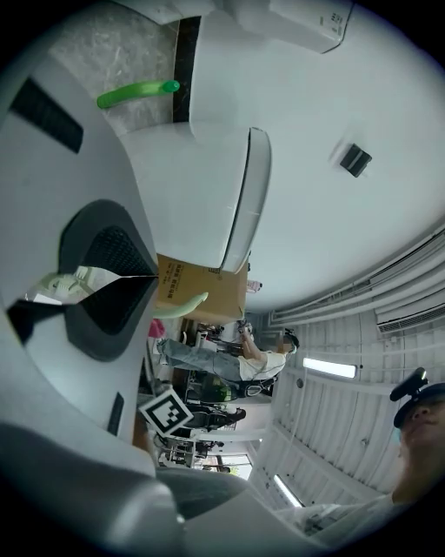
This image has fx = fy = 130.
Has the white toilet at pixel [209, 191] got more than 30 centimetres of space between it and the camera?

no

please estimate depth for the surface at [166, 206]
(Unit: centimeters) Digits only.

19.7

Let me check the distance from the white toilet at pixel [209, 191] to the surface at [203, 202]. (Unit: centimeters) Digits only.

1.8

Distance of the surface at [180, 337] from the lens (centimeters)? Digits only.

247.5

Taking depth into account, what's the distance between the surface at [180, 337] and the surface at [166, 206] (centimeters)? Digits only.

275.8

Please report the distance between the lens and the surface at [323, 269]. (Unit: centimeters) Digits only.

136.7

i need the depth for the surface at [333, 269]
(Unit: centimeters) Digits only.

132.6

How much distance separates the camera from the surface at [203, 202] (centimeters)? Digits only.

18.6

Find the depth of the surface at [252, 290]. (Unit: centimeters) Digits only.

116.2

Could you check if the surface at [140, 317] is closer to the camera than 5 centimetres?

no

